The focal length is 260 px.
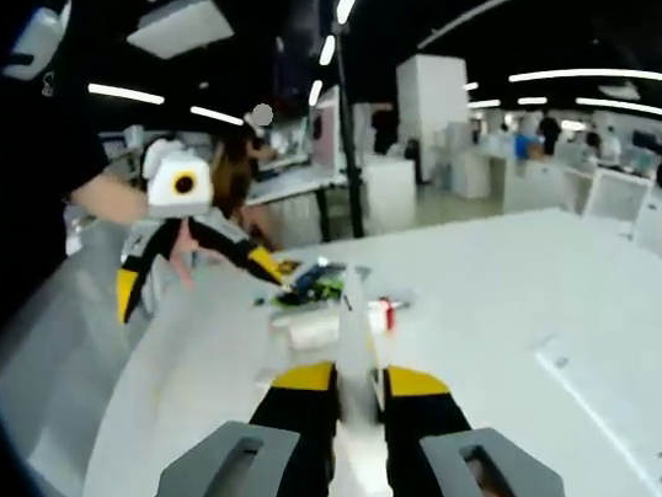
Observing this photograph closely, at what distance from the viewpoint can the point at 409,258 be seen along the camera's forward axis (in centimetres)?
50.6

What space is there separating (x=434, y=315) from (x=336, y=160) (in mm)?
474

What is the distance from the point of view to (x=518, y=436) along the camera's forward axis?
5.67 inches

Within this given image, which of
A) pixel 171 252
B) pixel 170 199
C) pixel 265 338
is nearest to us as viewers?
pixel 170 199

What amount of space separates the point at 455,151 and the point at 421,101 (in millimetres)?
1189

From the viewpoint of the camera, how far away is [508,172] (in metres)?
2.229

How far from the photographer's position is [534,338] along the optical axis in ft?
0.799

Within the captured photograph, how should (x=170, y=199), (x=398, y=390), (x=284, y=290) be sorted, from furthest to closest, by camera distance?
(x=284, y=290), (x=170, y=199), (x=398, y=390)

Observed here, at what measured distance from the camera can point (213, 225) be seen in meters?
0.285

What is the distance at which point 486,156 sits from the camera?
307.2 cm

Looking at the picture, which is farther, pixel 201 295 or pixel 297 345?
pixel 201 295

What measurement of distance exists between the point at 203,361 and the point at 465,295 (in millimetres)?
397

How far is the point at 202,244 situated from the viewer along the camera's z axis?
0.290 meters

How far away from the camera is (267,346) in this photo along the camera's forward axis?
0.328 metres

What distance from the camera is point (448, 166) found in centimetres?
360.7

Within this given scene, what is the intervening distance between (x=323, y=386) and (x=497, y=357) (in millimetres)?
261

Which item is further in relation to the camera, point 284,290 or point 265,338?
point 284,290

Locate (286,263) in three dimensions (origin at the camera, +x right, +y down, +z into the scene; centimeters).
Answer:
(-9.6, 3.3, 55.6)

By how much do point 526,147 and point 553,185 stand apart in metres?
0.646

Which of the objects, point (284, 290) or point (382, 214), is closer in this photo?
point (284, 290)

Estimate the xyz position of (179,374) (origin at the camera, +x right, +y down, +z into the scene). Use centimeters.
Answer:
(-21.2, 16.9, 28.2)

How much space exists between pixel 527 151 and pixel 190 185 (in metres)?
3.021

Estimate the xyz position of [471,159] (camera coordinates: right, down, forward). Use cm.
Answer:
(193.2, -125.4, 310.9)
